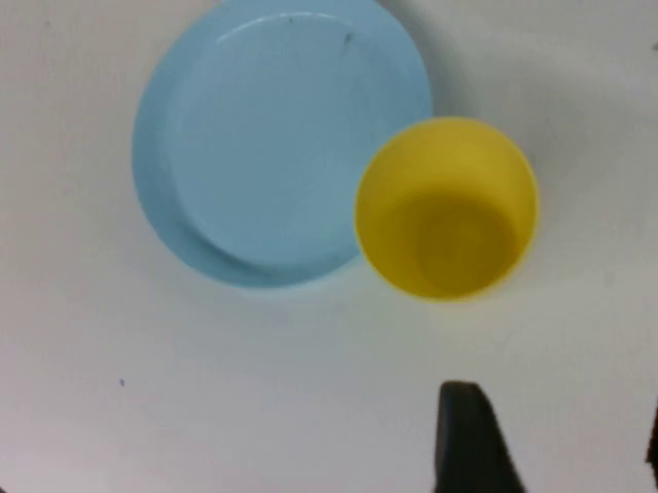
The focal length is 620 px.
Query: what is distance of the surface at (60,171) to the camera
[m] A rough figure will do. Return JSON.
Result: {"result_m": 0.44}
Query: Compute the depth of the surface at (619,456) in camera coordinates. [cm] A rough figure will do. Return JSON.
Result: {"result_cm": 31}
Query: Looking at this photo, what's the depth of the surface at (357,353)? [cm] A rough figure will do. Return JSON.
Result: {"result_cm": 35}
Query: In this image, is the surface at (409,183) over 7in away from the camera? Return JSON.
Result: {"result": true}
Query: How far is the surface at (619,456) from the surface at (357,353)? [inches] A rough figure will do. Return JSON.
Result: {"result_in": 6}
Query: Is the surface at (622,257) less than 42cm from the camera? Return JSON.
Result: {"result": true}
